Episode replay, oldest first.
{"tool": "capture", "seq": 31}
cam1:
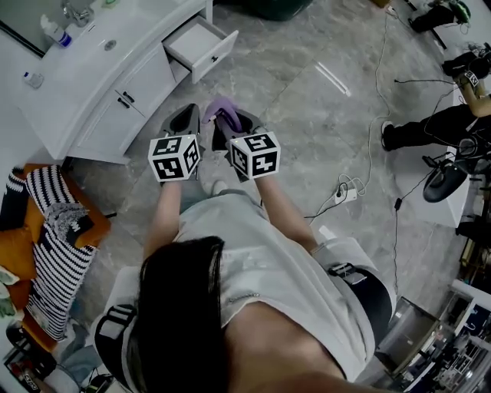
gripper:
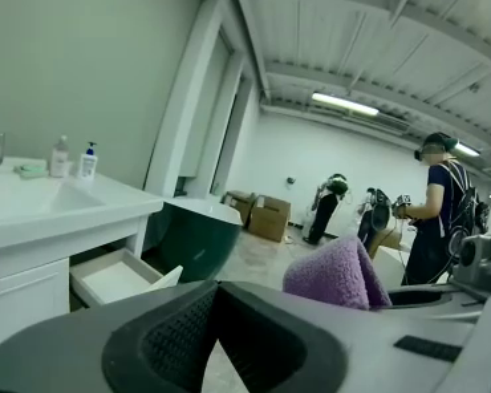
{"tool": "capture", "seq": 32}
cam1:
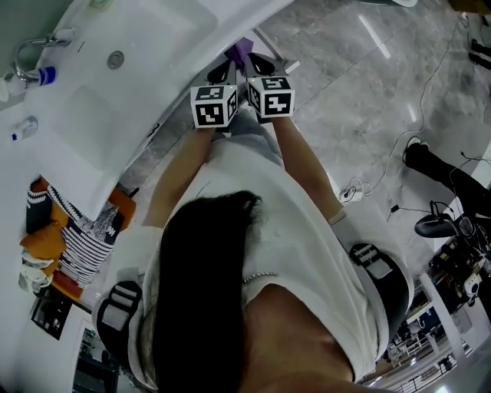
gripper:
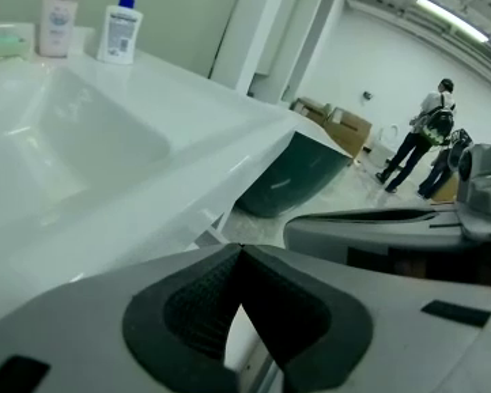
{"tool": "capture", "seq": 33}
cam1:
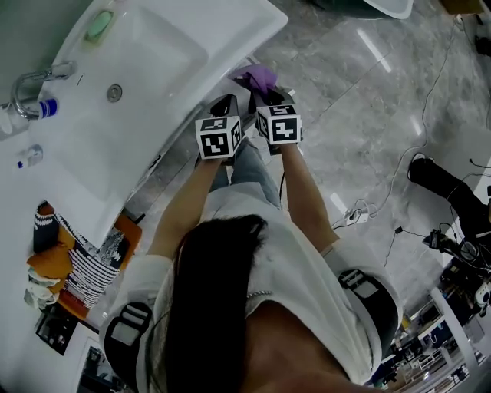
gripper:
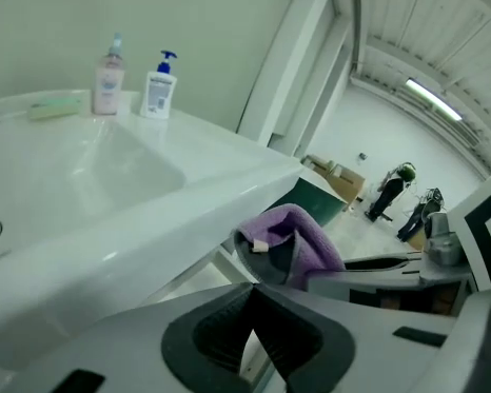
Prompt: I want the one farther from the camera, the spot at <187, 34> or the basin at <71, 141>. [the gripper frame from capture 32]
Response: The spot at <187, 34>.

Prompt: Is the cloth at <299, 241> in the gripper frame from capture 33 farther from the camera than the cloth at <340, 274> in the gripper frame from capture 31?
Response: Yes.

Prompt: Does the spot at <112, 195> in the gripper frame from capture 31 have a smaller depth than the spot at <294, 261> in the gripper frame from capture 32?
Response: No.

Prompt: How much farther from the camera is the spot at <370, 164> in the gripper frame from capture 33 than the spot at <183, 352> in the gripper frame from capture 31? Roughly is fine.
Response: 3.1 meters.

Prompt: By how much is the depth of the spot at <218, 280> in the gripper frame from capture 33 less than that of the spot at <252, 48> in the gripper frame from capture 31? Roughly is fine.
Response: 2.2 meters.

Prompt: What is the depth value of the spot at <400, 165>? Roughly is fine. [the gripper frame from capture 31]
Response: About 4.0 meters.

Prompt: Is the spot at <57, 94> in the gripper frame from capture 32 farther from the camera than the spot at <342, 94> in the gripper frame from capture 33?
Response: No.

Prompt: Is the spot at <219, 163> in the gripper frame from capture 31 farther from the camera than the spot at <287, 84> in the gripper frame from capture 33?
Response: Yes.

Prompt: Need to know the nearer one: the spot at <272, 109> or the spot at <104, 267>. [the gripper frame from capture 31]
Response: The spot at <104, 267>.

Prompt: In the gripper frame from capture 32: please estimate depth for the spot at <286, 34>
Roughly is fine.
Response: About 1.6 meters.

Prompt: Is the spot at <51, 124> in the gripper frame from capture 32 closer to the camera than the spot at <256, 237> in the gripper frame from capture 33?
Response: No.

